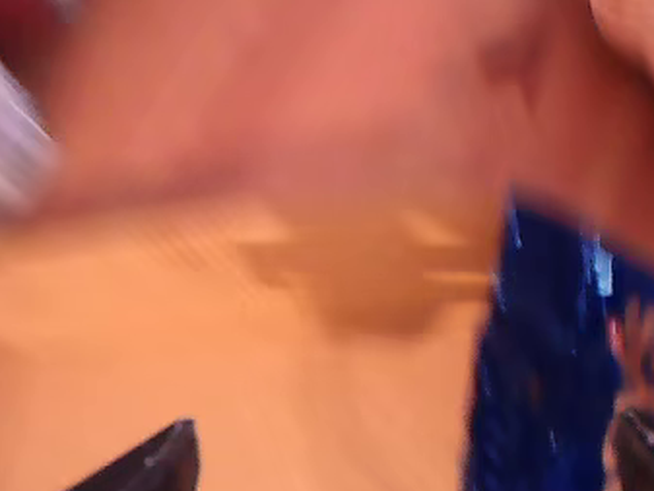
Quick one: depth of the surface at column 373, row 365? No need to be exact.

around 322 mm

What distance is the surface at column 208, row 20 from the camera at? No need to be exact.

around 423 mm

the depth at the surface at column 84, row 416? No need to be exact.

around 341 mm

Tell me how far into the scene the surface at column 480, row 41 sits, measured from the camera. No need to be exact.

around 379 mm

